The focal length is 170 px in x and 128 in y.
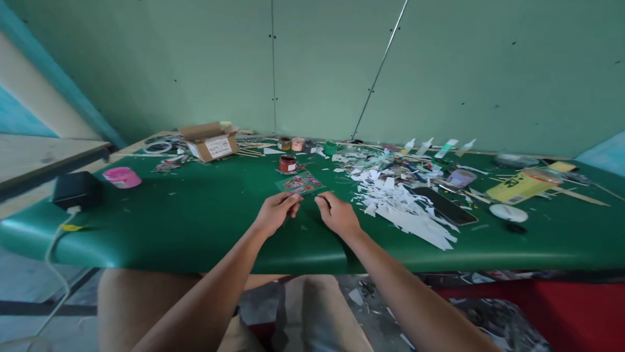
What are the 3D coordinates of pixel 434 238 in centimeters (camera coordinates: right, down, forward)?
(26.1, 18.0, 38.9)

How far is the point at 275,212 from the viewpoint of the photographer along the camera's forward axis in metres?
0.315

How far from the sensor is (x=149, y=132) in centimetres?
84.2

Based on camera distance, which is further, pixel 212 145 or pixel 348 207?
pixel 212 145

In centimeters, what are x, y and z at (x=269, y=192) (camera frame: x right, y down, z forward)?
(-11.8, 6.2, 45.0)

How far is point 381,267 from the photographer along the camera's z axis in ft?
0.915

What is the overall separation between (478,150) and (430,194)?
0.693m

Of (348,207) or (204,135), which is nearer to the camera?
(348,207)

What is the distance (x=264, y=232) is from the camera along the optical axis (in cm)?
29.4

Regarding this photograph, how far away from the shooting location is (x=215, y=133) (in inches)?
22.22

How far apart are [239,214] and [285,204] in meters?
0.138

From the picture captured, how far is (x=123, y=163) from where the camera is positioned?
0.474 meters

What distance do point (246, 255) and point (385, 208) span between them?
35.4 cm

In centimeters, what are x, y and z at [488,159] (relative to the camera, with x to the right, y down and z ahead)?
(79.1, -9.6, 84.9)

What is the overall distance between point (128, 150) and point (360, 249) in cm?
83.1

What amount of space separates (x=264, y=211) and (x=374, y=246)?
0.717 ft

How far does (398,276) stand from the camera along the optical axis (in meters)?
0.265

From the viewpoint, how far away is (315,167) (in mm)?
591

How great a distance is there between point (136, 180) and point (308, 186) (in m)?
0.454

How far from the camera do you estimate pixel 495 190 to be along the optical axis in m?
0.526
